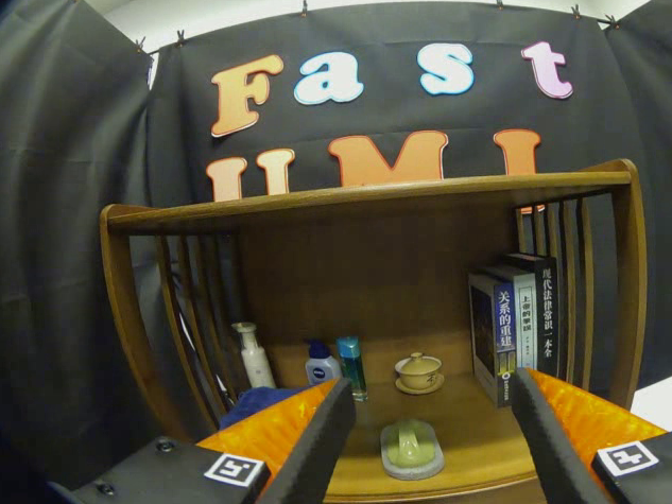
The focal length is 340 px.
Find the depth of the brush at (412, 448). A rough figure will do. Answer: 36 centimeters
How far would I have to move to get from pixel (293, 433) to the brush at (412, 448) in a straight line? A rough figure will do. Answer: 35 centimeters
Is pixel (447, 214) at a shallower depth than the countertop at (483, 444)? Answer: no
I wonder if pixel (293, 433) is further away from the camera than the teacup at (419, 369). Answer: no
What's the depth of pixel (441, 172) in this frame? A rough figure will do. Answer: 99 centimeters
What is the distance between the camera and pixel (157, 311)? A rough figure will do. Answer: 96 centimeters
